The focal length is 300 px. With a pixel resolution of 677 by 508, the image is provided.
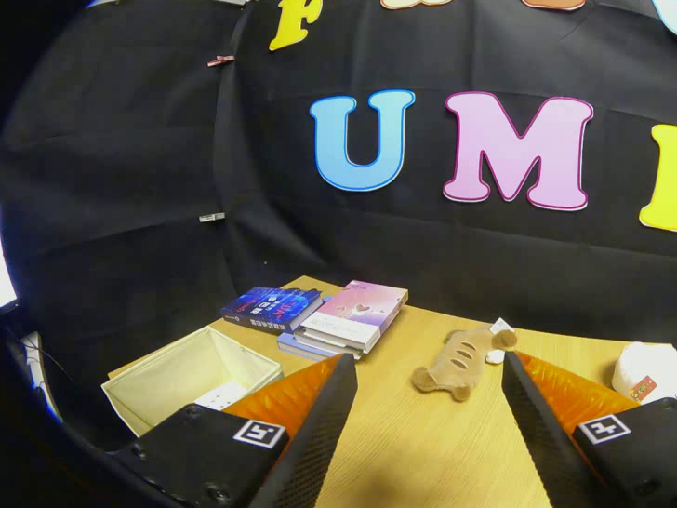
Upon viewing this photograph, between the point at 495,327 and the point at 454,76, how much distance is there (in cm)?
68.0

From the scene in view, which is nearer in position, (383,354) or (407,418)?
(407,418)

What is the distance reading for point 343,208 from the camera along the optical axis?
2.995 feet

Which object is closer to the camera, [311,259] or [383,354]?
[383,354]

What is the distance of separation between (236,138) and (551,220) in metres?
1.116

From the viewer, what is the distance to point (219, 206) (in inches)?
46.52

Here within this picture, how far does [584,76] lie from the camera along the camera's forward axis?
0.395m

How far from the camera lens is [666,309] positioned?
42.4 centimetres

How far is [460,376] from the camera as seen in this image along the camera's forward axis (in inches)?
18.26

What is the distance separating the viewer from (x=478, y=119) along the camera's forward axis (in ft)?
1.926

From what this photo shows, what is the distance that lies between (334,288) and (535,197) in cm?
62.9

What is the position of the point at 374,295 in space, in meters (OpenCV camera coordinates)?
(0.081, 0.112, 0.712)

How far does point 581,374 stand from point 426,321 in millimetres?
404

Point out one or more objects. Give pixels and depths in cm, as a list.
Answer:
- plush toy (461, 362): 48.2 cm
- white cap (650, 372): 24.3 cm
- wooden table (424, 459): 34.6 cm

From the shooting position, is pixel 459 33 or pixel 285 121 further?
pixel 285 121

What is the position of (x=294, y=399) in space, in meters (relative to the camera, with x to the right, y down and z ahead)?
(-0.022, 0.066, 0.110)

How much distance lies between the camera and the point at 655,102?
0.305 m

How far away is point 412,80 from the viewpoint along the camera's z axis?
2.118 feet
